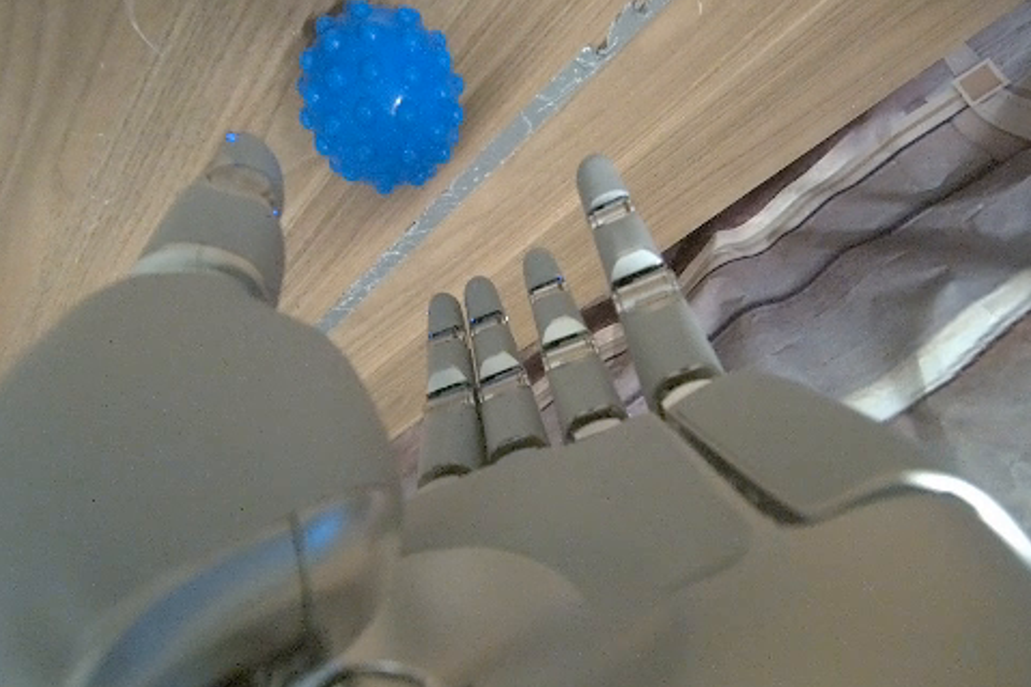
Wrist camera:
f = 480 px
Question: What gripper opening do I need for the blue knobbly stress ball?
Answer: 5.4 centimetres, roughly.

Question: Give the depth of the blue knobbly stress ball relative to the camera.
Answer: It's 16.3 centimetres away.

